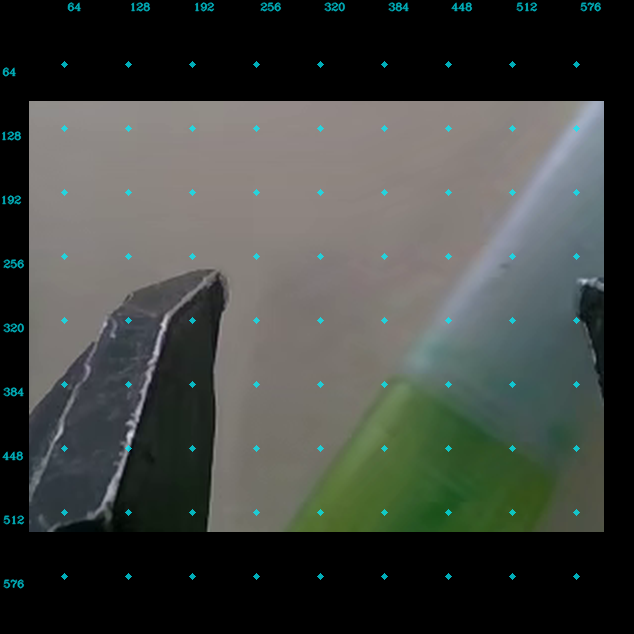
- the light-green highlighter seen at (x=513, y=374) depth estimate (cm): 10.4
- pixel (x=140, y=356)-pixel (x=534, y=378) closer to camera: pixel (x=140, y=356)
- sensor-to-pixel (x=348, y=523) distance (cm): 10.2
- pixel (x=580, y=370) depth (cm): 10.5
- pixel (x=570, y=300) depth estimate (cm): 10.7
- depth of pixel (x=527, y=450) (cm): 10.3
